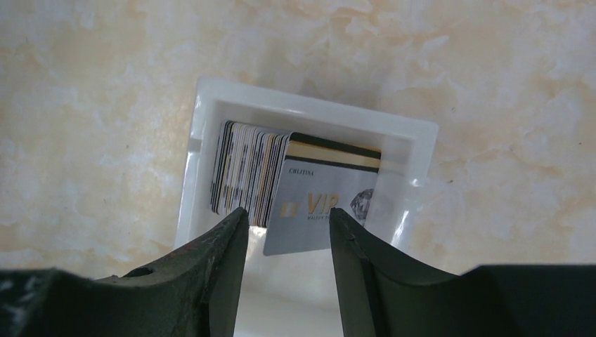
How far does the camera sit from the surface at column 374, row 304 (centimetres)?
Approximately 7.1 centimetres.
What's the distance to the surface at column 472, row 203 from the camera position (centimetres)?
That's 22.1 centimetres.
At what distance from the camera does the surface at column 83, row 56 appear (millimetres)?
Around 235 millimetres.
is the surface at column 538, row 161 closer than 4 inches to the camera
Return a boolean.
False
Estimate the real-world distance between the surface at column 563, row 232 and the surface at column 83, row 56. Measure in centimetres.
It's about 38.5 centimetres.
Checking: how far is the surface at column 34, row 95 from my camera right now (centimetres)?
About 24.4 centimetres from the camera.
